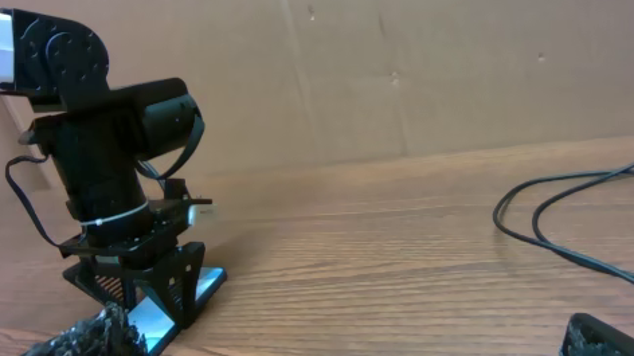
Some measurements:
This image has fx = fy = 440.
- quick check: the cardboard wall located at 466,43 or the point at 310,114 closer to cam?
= cardboard wall located at 466,43
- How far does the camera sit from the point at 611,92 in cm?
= 50.6
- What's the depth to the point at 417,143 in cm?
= 63.4
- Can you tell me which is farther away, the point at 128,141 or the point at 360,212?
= point at 360,212
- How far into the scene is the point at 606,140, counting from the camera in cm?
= 51.8
